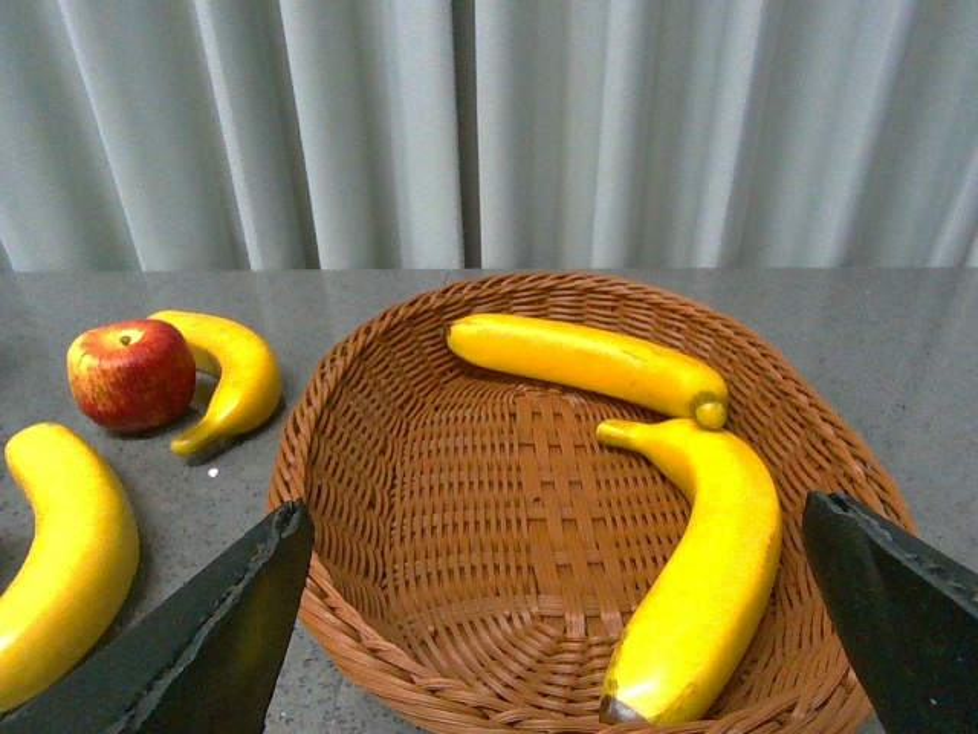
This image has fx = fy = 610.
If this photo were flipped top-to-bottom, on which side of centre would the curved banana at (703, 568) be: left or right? Right
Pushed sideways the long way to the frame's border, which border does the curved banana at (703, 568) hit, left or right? Left
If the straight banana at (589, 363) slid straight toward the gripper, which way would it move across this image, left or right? Left
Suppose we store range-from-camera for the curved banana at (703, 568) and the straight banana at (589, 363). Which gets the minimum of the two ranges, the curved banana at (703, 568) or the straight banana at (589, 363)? The curved banana
